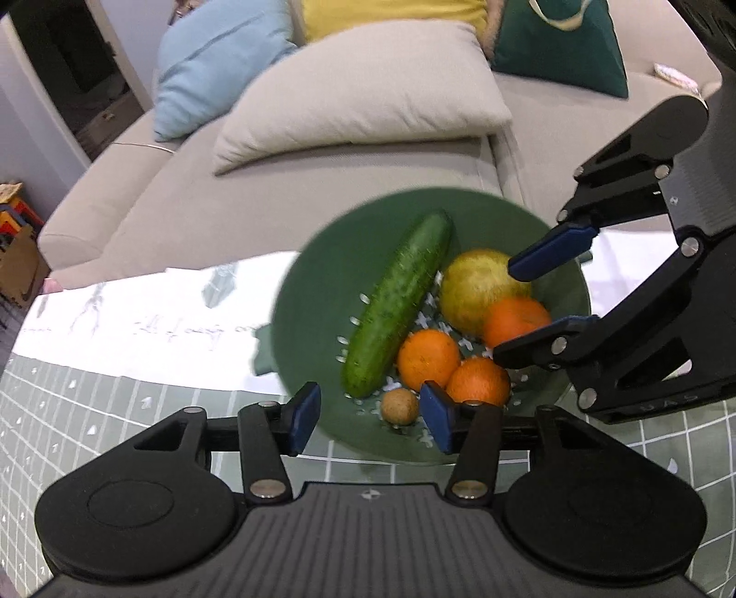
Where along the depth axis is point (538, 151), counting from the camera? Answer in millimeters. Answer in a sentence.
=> Point (538, 151) sits 367 mm from the camera.
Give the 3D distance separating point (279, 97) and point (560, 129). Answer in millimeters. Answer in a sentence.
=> The 3D distance between point (279, 97) and point (560, 129) comes to 409 mm.
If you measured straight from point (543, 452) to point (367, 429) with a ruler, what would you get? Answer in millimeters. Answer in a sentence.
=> Measured point to point, point (543, 452) and point (367, 429) are 148 mm apart.
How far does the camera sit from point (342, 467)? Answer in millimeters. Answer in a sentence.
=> The camera sees point (342, 467) at a depth of 227 mm.
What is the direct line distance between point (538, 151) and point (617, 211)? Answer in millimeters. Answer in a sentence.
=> The distance from point (538, 151) to point (617, 211) is 311 mm.
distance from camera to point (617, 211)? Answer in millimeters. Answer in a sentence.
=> Measured from the camera, point (617, 211) is 120 mm away.
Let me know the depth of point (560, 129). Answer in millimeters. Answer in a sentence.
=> Point (560, 129) appears at a camera distance of 379 mm.
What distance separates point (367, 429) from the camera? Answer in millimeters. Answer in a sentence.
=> The camera is separated from point (367, 429) by 206 mm.
